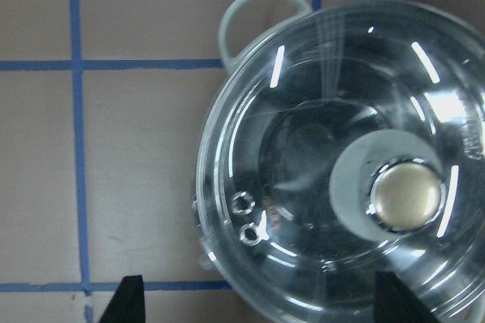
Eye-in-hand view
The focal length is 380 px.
Q1. Is the lid at (341, 174) left or right of the gripper, and by how much?
a: right 2 inches b: left 2 inches
A1. a

Q2. Tool tip moves 1 inch along its heading. Still short of the lid at (341, 174) afterwards?
a: No b: Yes
A2. b

